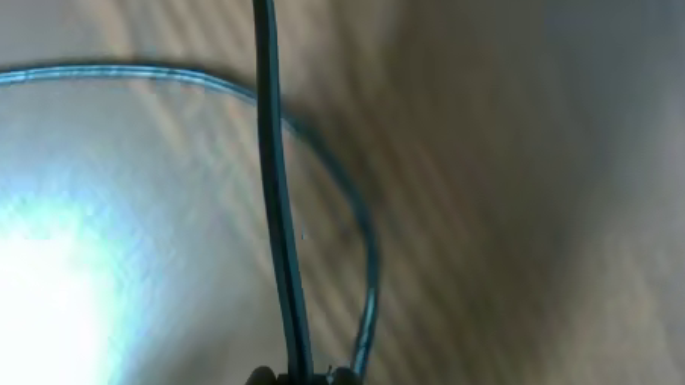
pixel column 456, row 267 camera distance:
20.5 cm
pixel column 320, row 193 camera distance:
18.5 cm
pixel column 666, row 256 camera distance:
23.3 cm
pixel column 602, row 311 camera distance:
22.8 cm
pixel column 556, row 341 camera distance:
22.3 cm
pixel column 294, row 91 camera distance:
17.8 cm
distance camera to pixel column 500, row 262:
21.0 cm
